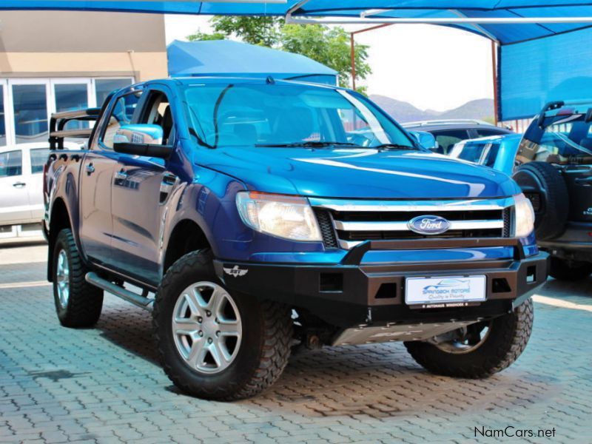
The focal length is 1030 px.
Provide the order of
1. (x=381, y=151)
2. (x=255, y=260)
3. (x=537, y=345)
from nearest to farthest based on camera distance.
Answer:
(x=255, y=260) → (x=381, y=151) → (x=537, y=345)

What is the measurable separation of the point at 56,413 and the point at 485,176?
266cm

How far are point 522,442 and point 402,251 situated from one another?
1.10m

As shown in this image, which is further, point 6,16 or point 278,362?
point 6,16

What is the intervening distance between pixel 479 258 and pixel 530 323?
91 centimetres

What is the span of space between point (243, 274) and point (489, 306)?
4.31 ft

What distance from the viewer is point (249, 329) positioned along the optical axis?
5387mm

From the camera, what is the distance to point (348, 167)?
18.1 ft

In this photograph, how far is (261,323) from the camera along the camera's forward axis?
17.6ft

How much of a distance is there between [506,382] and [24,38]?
20.7m

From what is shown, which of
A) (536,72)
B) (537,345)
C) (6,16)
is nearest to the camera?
(537,345)

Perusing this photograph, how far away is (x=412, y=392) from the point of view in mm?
6066

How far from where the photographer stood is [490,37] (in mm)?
18781

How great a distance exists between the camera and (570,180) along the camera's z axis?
1005 cm

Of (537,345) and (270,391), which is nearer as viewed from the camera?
(270,391)

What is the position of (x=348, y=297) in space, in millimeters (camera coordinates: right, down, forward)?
(258, 375, 5109)

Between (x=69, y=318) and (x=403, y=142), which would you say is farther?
(x=69, y=318)

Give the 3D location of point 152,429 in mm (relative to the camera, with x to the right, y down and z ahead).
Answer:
(-709, 1028, 5117)

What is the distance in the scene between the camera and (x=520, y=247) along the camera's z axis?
18.3ft

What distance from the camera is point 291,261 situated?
516 centimetres

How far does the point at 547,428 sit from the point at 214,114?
2.77 m

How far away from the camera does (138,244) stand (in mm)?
6680

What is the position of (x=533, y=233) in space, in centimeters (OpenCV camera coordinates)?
(135, 7, 586)
